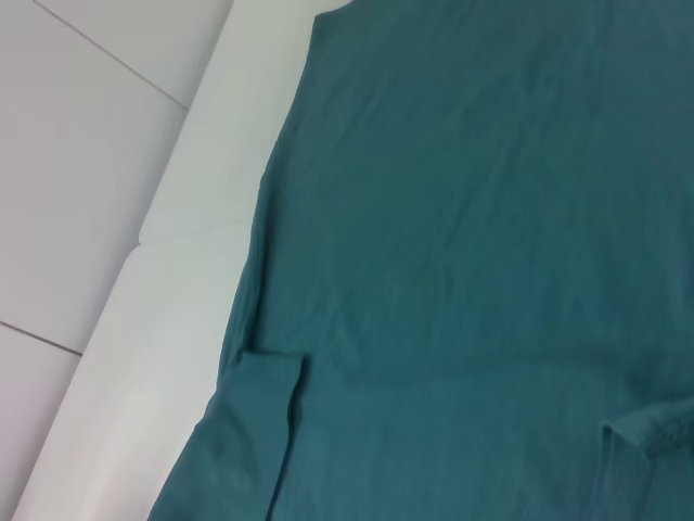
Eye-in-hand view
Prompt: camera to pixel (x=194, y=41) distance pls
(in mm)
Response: 1012 mm.

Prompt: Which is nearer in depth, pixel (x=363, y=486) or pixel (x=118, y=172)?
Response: Pixel (x=363, y=486).

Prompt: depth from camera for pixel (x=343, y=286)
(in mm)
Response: 523 mm.

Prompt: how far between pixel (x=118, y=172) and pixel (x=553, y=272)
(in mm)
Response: 699 mm.

